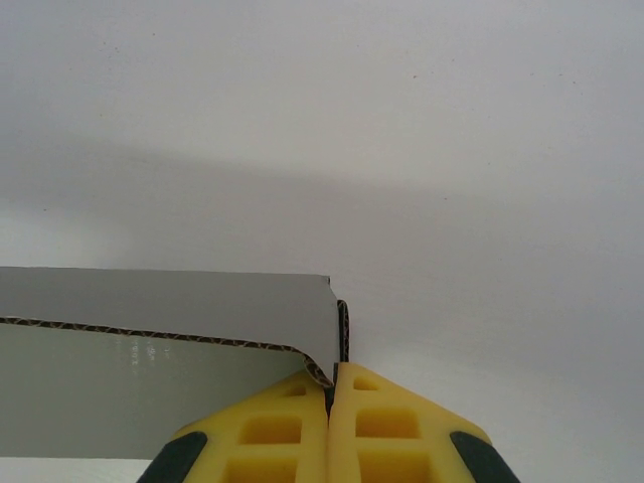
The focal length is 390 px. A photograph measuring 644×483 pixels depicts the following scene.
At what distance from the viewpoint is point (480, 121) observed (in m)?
0.236

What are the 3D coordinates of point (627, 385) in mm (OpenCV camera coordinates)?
(149, 71, 191)

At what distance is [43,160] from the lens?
0.244 m

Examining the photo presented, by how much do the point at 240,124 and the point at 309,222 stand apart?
7.8 cm

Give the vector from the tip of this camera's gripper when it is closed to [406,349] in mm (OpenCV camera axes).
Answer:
(41, 20, 108)

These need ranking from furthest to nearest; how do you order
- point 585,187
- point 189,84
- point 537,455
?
point 189,84, point 585,187, point 537,455

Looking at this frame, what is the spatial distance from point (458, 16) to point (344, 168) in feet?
0.435

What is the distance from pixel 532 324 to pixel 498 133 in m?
0.112

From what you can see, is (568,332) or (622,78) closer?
(568,332)

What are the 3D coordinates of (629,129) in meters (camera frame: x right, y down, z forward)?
(0.179, -0.066, 0.229)

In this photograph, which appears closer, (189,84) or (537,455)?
(537,455)

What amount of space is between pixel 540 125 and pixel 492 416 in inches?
6.58

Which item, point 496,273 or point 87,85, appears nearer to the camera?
point 496,273

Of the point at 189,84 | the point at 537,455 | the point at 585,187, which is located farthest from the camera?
the point at 189,84

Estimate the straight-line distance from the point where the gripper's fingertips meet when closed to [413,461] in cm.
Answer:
3.7

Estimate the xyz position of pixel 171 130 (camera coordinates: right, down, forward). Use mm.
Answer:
(-96, -69, 245)

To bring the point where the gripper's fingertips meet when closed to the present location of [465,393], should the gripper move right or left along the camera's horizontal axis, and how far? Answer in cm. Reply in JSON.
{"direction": "right", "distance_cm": 6.9}

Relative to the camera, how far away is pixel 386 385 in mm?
80

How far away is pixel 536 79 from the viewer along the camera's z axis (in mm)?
241

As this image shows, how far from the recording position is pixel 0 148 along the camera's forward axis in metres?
0.248

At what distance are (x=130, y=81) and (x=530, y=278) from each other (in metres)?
0.273

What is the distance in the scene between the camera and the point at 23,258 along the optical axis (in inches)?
8.92

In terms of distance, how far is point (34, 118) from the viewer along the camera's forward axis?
0.253 meters

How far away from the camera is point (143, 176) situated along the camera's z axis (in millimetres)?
237

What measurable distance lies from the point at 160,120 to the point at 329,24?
12.7 centimetres

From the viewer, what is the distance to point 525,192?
222mm

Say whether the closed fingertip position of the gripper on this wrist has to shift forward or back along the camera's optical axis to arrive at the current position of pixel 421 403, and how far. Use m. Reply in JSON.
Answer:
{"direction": "back", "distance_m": 0.020}
